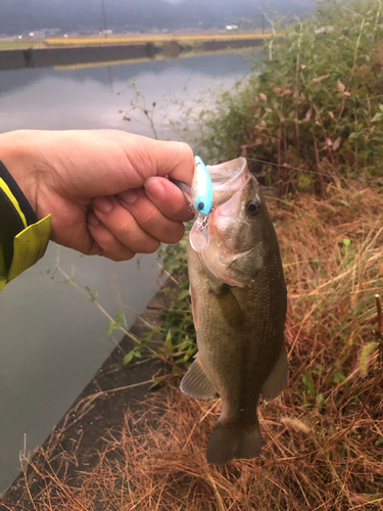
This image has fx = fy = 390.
What's the end-to-end length of the blue and white lure at (x=200, y=205) in inches? Tell me briefly. Maybe 3.0 inches.
What width must the gripper clear to close on the blue and white lure at (x=200, y=205) in inches? Tell me briefly. Close to 0.7 inches.
